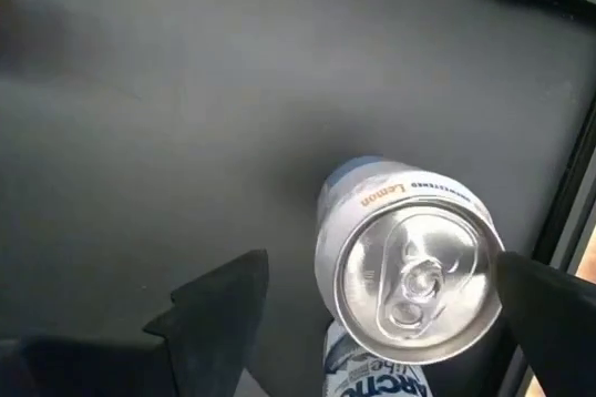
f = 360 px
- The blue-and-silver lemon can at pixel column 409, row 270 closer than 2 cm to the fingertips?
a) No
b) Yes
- b)
